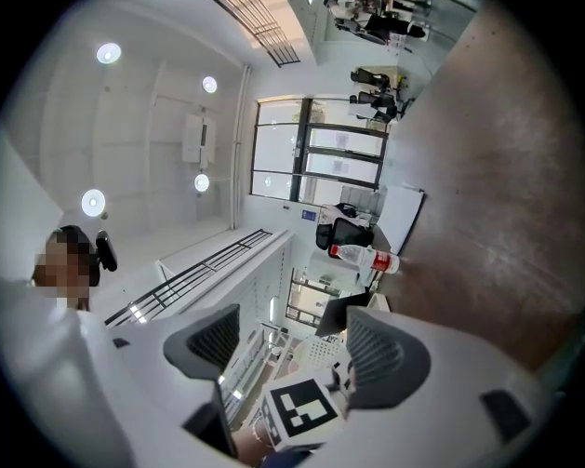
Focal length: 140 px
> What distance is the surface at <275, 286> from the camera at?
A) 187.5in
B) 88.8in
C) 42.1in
A) 187.5in
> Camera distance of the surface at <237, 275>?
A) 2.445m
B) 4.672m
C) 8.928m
A) 2.445m
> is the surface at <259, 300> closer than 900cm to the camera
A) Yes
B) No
A) Yes
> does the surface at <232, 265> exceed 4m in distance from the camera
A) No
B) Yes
A) No
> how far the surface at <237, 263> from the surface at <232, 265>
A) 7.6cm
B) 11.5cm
B) 11.5cm
